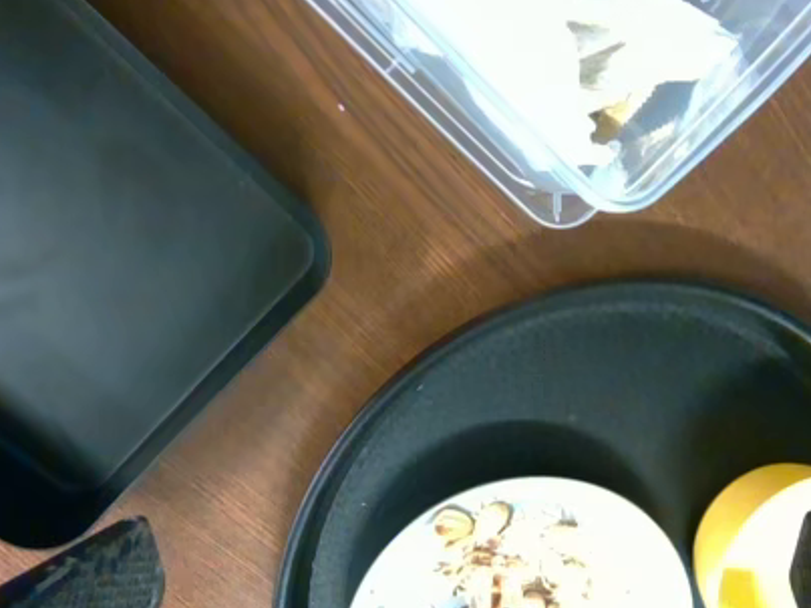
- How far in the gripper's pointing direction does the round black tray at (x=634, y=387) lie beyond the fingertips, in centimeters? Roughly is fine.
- Still 23 centimeters.
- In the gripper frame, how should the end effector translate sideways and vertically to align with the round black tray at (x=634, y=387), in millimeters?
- The alignment correction needed for the round black tray at (x=634, y=387) in the gripper's frame is 80 millimeters right and 113 millimeters down.
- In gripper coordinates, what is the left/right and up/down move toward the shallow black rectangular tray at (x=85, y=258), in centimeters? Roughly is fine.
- The alignment correction needed for the shallow black rectangular tray at (x=85, y=258) in the gripper frame is 18 centimeters left and 3 centimeters down.
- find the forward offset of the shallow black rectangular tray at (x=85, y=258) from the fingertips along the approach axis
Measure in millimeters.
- The shallow black rectangular tray at (x=85, y=258) is 203 millimeters ahead.
